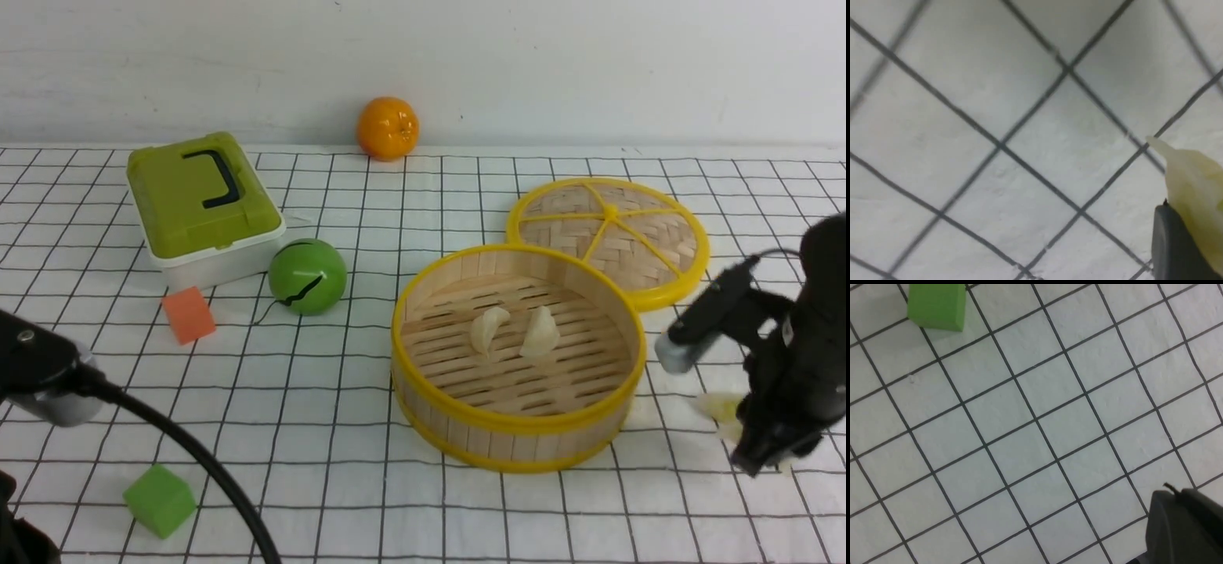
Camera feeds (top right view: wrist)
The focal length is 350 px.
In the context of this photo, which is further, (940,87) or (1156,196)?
(1156,196)

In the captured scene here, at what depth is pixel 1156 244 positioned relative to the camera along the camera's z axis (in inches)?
3.60

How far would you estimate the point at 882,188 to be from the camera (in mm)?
150

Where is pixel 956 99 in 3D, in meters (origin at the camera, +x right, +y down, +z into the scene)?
(-0.030, -0.015, 0.139)

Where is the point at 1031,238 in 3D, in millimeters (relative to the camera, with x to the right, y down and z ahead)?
(-2, 47, 167)

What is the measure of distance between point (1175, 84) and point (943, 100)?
0.094 m

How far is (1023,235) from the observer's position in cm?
16.5

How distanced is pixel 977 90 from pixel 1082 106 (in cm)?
4.2

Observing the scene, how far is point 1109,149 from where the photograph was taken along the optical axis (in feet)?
0.502

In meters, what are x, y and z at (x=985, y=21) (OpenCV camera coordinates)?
(-0.018, -0.042, 0.128)

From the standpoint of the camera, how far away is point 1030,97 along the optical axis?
141 millimetres

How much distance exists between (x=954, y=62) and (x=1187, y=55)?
91mm

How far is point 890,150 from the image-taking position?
14.5 centimetres

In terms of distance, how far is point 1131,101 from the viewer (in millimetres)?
145

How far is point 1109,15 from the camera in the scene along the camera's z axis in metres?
0.130

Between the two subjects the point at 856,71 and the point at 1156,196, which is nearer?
the point at 856,71

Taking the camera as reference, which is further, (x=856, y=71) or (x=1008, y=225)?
(x=1008, y=225)

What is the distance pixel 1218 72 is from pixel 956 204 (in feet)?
0.411

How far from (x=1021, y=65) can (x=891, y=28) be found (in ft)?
0.149

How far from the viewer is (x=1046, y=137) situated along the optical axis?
14.8 centimetres
